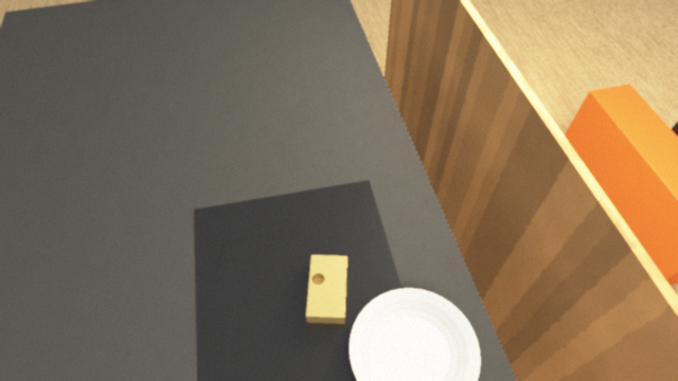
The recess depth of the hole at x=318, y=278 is 0.8 in.
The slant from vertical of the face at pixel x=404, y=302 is 64 deg.
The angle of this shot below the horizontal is 54 deg.
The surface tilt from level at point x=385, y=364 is 1 deg.
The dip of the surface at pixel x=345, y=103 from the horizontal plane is 0 deg.
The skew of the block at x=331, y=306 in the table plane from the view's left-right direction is 88 deg.
